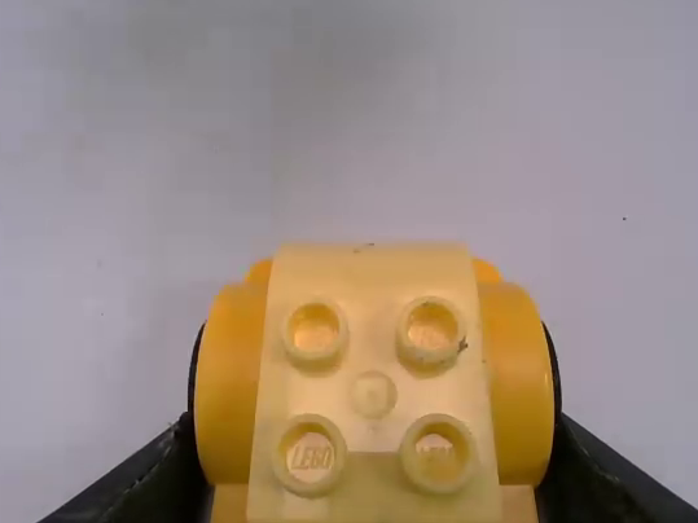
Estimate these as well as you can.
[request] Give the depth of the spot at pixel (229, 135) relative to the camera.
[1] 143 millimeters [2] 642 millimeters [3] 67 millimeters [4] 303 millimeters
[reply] [1]
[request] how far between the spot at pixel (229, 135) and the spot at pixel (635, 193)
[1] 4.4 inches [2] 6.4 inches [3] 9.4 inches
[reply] [1]
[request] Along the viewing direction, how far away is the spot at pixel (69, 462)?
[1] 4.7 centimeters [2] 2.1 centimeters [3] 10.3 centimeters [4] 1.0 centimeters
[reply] [3]
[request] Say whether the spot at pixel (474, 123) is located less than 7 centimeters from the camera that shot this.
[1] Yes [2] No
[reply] [2]
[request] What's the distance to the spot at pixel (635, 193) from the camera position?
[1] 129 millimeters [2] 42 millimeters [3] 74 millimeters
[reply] [1]
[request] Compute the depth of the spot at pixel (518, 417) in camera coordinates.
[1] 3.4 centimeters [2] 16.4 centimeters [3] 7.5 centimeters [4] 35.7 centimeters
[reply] [3]
